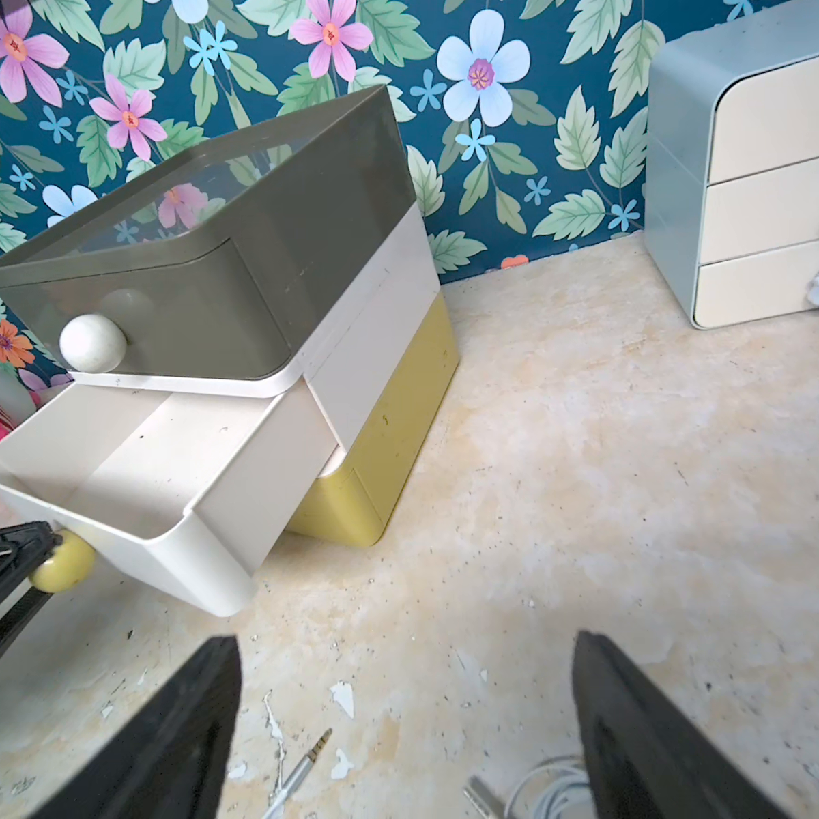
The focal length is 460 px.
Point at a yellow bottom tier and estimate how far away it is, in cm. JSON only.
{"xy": [347, 507], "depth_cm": 28.5}
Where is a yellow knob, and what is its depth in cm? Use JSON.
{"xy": [69, 564], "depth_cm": 22.7}
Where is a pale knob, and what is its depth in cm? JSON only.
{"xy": [92, 342], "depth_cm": 23.0}
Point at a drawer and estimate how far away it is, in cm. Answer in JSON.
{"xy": [811, 109], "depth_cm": 26.8}
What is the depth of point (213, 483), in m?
0.199
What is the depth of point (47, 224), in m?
0.574
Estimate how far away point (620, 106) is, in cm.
45.9
